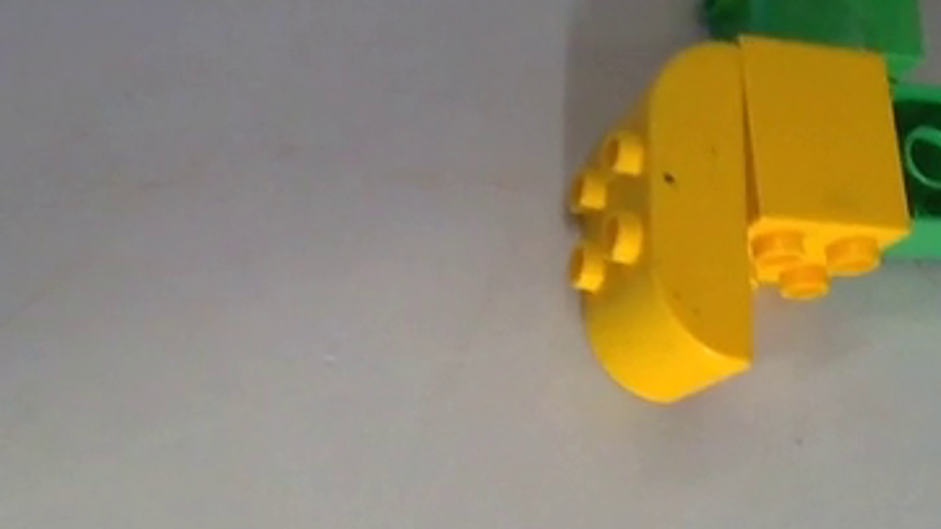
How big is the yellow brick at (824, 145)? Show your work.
Actual span ~ 4.5 cm
Endpoints: (821, 47), (830, 279)
Apparent span = sqrt((830 - 821)**2 + (279 - 47)**2) = 232 px
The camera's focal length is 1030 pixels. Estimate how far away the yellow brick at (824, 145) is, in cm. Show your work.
Depth = focal length * actual span / apparent span = 1030 * 4.5 / 232 = 20.0 cm
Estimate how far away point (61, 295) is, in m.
0.186
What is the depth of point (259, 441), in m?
0.186
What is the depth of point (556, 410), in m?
0.200
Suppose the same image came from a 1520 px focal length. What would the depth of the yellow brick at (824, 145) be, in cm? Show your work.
Depth = focal length * actual span / apparent span = 1520 * 4.5 / 232 = 29.5 cm
